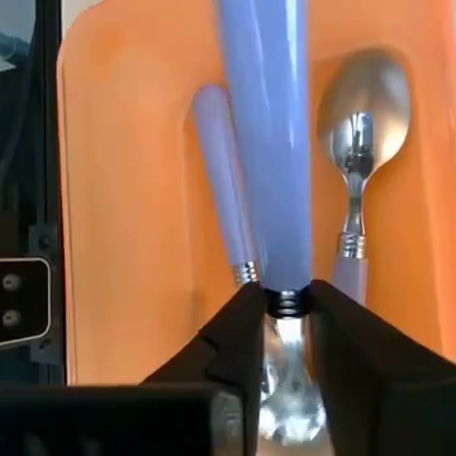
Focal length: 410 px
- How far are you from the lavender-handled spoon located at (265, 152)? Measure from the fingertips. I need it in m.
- 0.043 meters.
